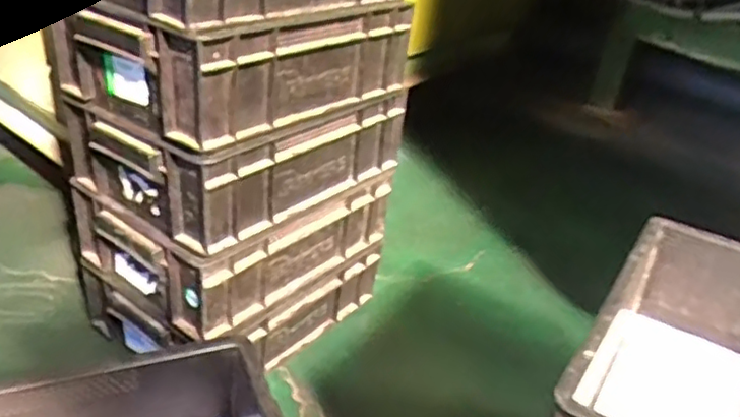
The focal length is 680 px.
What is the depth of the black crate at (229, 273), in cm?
88.3
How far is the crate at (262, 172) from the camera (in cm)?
82.5
